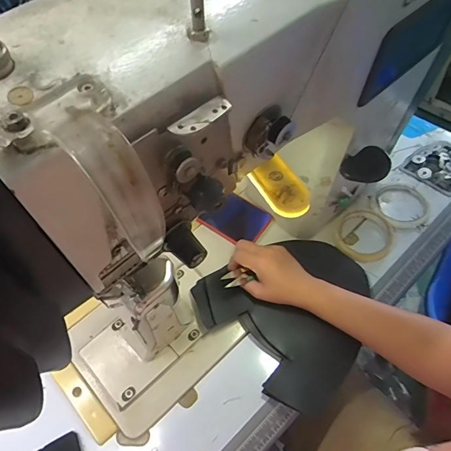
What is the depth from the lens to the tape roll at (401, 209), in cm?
65.1
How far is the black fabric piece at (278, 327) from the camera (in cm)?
55.6
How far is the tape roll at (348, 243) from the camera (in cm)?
62.1
